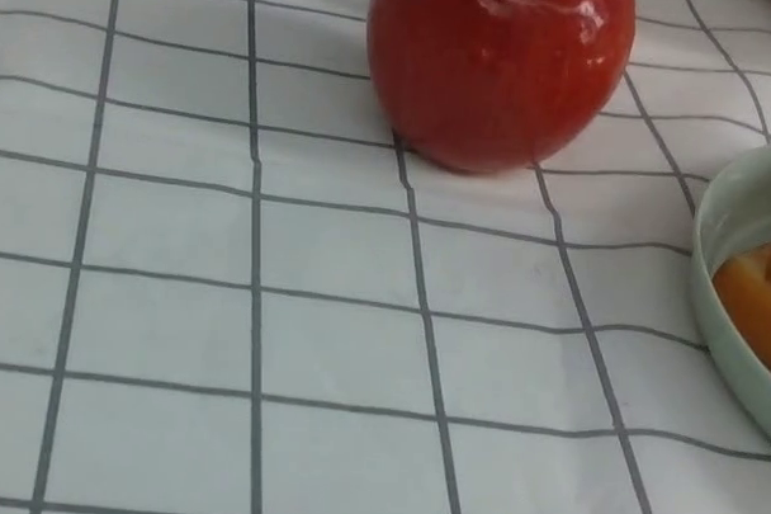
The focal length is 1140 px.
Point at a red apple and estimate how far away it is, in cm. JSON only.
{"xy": [502, 1], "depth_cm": 31.4}
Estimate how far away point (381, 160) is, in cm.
35.8
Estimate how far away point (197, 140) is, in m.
0.344
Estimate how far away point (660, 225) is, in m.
0.361
